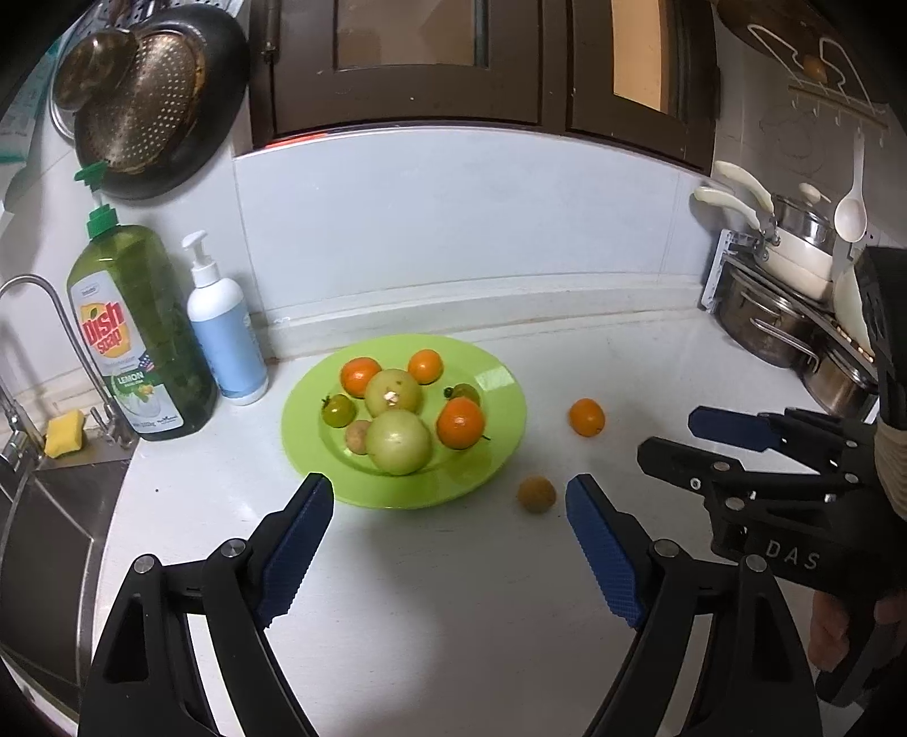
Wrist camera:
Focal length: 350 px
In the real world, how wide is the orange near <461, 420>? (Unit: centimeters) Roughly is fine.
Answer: roughly 4 centimeters
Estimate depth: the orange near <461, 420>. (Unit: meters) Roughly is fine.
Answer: roughly 0.26 meters
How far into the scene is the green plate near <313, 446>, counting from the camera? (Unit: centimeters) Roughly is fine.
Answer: roughly 27 centimeters
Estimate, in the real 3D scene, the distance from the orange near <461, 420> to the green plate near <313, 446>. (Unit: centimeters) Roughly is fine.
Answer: roughly 12 centimeters
